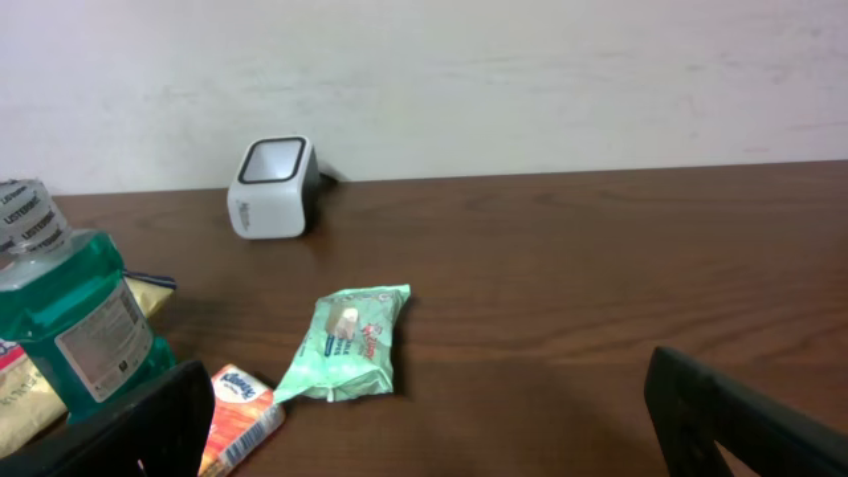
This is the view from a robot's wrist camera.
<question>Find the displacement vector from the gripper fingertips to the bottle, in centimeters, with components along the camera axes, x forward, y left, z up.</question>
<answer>(14.9, 19.9, -1.1)</answer>
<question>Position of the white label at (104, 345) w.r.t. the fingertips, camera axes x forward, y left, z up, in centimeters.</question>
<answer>(16.8, 19.5, -3.2)</answer>
